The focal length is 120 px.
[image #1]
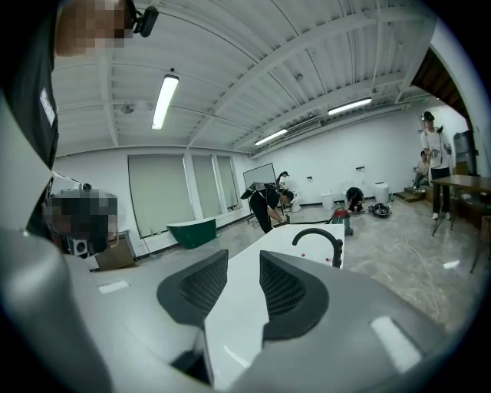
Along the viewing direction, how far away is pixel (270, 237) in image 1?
about 1.21 metres
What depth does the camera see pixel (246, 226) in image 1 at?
about 3.74 metres
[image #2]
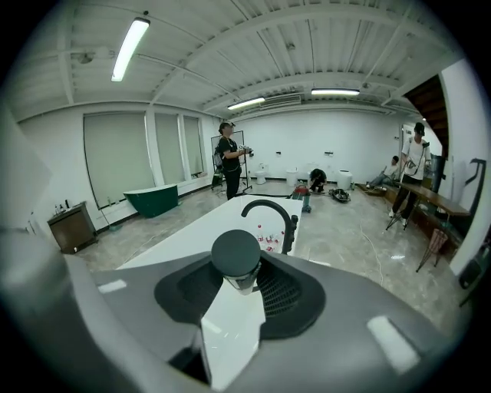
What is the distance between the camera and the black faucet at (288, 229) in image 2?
about 0.41 metres
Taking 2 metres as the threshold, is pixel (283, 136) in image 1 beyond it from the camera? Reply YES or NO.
YES
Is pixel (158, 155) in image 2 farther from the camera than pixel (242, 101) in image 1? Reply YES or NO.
YES
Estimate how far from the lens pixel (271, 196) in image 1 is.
about 2.11 metres
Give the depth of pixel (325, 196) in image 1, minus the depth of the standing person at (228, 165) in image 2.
1.09 metres
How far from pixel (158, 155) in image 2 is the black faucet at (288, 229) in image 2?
about 3.71 metres
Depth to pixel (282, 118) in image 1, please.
about 2.80 metres
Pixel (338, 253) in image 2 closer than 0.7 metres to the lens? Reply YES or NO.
NO
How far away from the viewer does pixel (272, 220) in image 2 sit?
about 1.15 metres
